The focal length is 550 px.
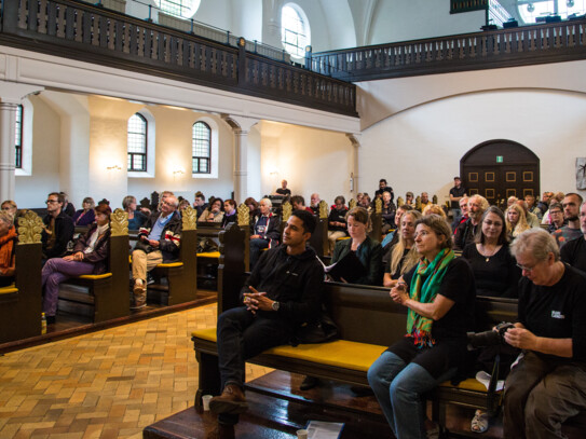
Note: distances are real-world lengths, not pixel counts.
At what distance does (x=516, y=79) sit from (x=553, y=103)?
1152 millimetres

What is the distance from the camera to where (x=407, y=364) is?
294 centimetres

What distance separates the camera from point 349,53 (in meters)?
16.9

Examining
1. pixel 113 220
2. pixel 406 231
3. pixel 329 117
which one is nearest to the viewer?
pixel 406 231

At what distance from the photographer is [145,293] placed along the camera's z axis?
6.96 m

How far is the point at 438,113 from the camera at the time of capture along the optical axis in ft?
52.1

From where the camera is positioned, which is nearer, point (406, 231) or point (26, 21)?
point (406, 231)

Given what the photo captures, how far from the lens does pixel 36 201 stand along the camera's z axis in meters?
13.8

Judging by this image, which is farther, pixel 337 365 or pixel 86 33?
pixel 86 33

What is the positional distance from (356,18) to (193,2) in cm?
627

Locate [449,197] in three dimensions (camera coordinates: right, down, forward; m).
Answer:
(4.52, -0.62, 15.64)

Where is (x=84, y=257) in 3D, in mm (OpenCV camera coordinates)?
(-2264, 411, 6112)

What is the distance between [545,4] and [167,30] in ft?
46.4

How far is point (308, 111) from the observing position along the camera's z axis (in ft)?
49.2

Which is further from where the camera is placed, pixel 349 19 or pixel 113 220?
pixel 349 19

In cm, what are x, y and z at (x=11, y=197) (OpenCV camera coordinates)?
(-455, -35, 915)

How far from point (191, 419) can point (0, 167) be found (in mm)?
7113

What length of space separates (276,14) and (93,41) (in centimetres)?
911

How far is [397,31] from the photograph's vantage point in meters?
20.0

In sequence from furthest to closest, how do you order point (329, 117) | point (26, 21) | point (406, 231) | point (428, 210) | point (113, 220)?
point (329, 117) → point (26, 21) → point (113, 220) → point (428, 210) → point (406, 231)

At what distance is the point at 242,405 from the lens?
3.20 metres

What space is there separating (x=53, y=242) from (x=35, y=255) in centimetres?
155

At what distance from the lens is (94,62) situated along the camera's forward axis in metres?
10.1
